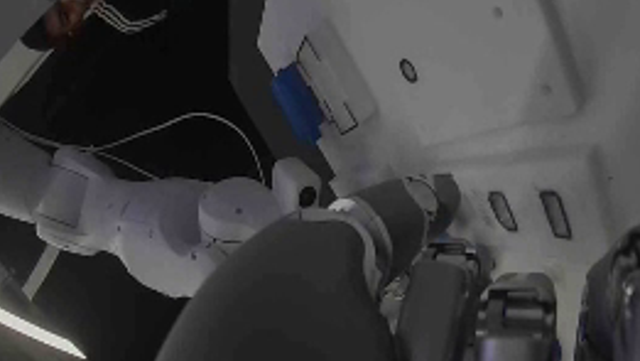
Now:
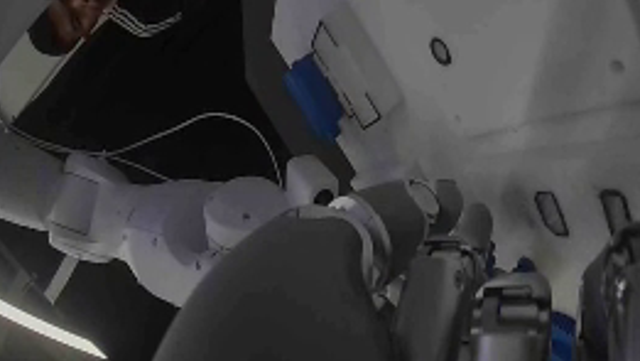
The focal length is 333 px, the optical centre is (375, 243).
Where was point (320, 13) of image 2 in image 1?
[304, 28]
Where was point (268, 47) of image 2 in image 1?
[255, 54]
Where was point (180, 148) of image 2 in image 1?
[162, 146]
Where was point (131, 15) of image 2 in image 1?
[116, 11]
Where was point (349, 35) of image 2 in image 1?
[330, 51]
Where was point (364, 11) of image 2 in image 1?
[344, 30]
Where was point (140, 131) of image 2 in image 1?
[123, 128]
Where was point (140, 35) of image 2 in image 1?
[125, 31]
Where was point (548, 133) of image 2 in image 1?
[497, 143]
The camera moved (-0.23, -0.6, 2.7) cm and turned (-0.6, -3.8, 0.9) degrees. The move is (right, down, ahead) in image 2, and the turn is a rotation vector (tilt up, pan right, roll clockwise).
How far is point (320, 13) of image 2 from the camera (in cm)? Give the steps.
Match in image 1: (304, 28)
Lens distortion: too large to triangulate
Depth by eye ~ 22.9 cm
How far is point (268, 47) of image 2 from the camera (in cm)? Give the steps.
Match in image 1: (255, 54)
Lens distortion: too large to triangulate
Depth by eye ~ 39.0 cm
